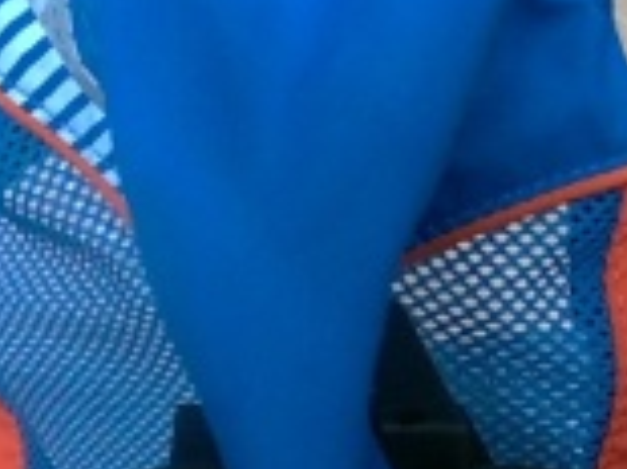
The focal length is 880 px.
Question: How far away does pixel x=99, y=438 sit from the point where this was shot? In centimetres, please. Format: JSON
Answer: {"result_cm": 11.2}

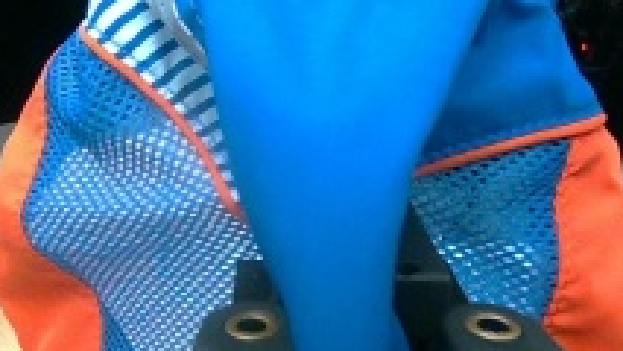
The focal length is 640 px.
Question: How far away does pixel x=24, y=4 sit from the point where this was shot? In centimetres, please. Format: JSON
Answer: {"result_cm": 155.7}

